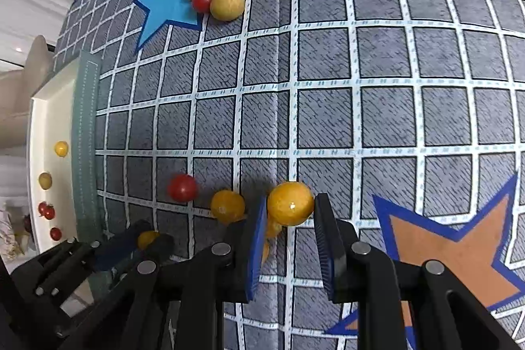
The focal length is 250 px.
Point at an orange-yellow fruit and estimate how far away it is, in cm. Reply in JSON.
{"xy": [289, 205], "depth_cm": 10.7}
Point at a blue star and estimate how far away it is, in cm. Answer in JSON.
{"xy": [166, 3], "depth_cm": 20.1}
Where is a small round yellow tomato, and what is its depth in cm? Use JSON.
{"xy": [226, 205], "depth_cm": 14.2}
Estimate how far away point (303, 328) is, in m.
0.14
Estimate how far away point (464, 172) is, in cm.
12.4
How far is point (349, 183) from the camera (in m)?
0.14
